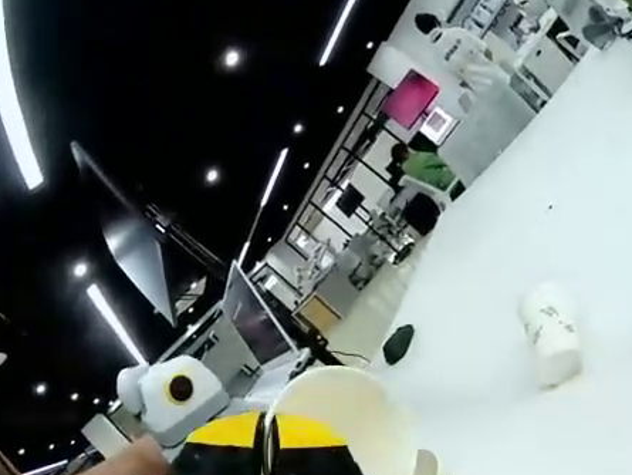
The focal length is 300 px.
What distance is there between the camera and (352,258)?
532.1 cm

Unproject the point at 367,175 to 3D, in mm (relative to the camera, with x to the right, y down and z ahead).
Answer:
(1010, -1198, 5690)

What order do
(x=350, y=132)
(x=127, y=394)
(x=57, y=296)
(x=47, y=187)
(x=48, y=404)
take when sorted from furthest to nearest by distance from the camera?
(x=350, y=132), (x=48, y=404), (x=57, y=296), (x=47, y=187), (x=127, y=394)

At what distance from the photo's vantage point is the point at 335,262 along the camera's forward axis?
5366 millimetres

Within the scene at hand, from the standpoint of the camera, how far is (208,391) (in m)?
0.223

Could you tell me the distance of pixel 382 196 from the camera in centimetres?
534.0

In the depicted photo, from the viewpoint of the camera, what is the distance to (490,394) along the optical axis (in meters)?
0.278

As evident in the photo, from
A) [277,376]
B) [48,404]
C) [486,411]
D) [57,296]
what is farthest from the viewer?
[48,404]

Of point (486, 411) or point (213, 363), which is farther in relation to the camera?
point (213, 363)

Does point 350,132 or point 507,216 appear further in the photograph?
point 350,132

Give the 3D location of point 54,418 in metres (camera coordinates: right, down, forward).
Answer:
(-4.583, 3.215, 3.063)

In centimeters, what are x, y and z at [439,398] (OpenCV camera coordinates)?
(18.7, 22.0, 35.8)

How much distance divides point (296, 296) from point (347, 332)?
5.385 ft

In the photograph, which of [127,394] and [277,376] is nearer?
[127,394]

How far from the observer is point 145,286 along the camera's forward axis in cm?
80.3

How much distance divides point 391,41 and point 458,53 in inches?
118.81

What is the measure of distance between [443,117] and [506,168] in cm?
221.9

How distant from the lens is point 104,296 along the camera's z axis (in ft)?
8.893

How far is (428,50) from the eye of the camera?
12.491 ft

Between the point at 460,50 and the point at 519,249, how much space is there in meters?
1.963

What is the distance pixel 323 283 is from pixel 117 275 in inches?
129.49

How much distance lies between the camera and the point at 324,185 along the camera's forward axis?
589.0 centimetres

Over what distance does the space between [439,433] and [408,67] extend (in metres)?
4.994
